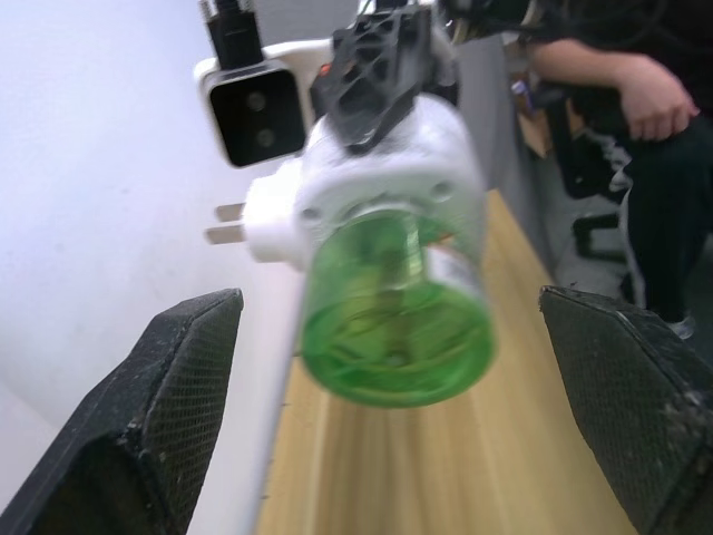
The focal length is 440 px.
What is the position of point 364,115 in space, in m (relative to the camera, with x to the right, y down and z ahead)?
(0.002, -0.040, 0.116)

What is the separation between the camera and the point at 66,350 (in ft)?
0.887

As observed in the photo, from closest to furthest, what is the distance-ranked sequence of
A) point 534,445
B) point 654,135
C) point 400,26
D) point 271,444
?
1. point 400,26
2. point 534,445
3. point 271,444
4. point 654,135

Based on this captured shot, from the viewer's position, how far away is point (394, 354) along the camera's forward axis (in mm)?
106

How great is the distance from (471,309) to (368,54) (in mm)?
86

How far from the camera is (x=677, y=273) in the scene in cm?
90.6

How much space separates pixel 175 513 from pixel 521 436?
304mm

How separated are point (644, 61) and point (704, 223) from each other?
1.129ft

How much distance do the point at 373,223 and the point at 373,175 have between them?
0.038 ft

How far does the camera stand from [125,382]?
0.064 metres

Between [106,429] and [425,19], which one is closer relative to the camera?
[106,429]

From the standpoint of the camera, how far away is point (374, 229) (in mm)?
106

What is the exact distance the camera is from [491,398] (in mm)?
353

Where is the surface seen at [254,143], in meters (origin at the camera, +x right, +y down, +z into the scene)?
(-0.046, -0.055, 0.198)

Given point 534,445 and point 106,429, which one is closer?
point 106,429

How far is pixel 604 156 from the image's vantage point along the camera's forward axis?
0.929m

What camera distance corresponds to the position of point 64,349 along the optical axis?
27.0 cm

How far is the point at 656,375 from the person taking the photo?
64mm

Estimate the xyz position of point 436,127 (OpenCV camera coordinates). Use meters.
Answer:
(0.021, -0.036, 0.115)

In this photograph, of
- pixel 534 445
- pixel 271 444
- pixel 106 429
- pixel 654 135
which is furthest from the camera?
pixel 654 135

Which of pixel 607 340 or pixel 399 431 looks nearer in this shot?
pixel 607 340

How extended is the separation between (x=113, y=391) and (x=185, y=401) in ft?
0.035
